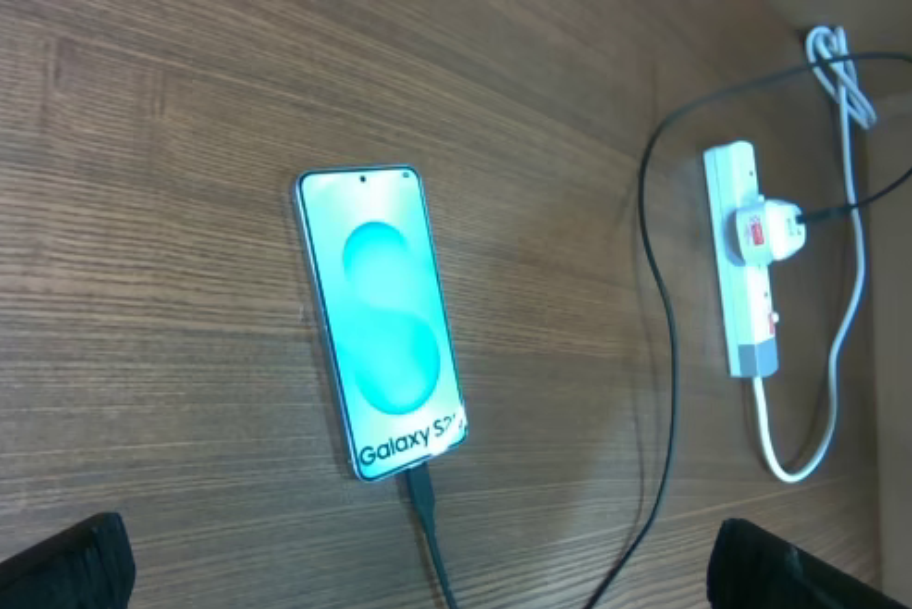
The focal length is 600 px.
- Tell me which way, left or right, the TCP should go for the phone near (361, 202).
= left
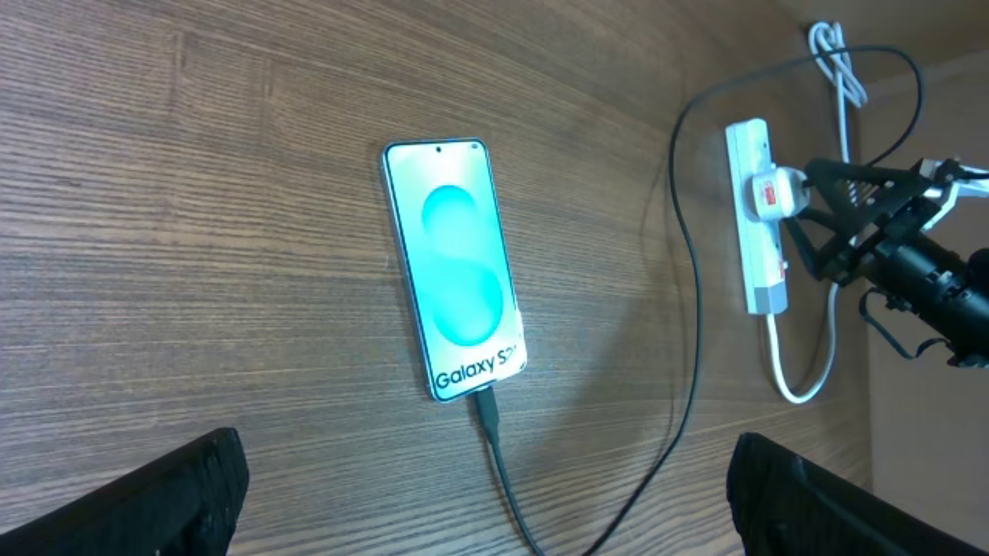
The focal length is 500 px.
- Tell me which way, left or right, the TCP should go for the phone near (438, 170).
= left
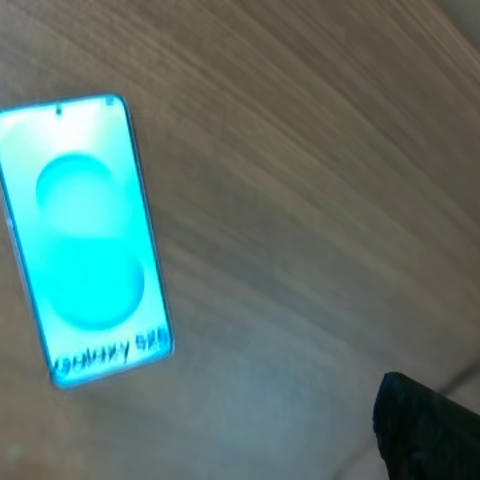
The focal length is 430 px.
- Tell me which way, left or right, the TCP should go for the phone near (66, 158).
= left
